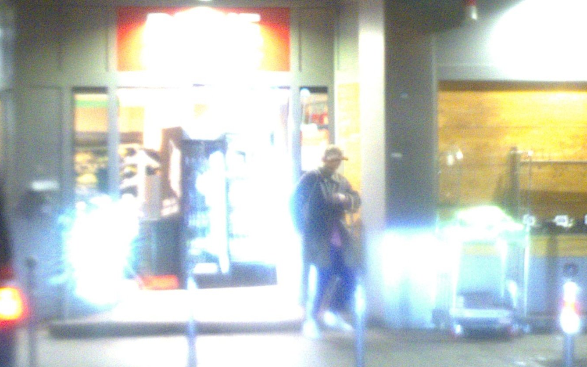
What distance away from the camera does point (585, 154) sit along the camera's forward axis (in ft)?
48.6

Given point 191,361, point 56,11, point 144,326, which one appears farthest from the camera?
point 56,11

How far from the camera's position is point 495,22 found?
14751 mm

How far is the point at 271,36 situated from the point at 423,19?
1.81 metres

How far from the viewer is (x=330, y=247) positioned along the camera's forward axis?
1385 centimetres

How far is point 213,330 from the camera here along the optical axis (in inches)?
566

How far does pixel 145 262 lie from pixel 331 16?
3.19 metres

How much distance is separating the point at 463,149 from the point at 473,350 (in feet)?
6.45

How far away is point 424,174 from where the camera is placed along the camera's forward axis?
14.6 metres

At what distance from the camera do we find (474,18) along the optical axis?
14.8 m

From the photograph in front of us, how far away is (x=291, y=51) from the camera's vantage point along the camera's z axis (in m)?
15.7

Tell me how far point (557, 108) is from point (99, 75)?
15.3ft

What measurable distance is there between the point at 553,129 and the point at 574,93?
408 mm

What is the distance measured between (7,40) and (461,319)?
5.55 m

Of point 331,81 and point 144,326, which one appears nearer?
point 144,326

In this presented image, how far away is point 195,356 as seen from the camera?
1167cm

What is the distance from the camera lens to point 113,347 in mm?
13644

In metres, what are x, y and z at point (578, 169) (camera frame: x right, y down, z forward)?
(2.82, -0.13, 14.85)

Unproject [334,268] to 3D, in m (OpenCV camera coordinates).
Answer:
(0.38, 0.78, 13.93)

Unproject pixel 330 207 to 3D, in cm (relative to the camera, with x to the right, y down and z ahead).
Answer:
(34, 22, 1394)

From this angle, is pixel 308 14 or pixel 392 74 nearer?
pixel 392 74

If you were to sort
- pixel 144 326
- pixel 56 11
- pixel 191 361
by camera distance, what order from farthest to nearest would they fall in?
1. pixel 56 11
2. pixel 144 326
3. pixel 191 361
